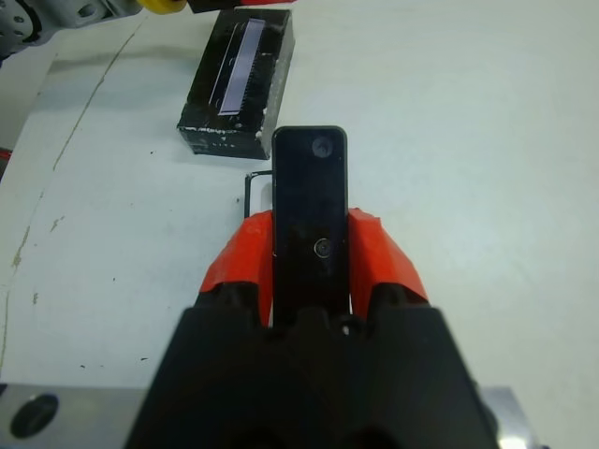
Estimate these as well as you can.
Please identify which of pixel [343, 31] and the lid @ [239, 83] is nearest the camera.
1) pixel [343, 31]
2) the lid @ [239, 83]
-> 2)
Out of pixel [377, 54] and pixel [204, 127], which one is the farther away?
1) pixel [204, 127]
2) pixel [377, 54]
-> 2)
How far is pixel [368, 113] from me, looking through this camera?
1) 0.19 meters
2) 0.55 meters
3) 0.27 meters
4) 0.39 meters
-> 1)
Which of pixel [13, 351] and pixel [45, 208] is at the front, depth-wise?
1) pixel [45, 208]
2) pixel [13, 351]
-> 2)
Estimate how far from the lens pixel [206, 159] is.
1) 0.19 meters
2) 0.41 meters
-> 1)
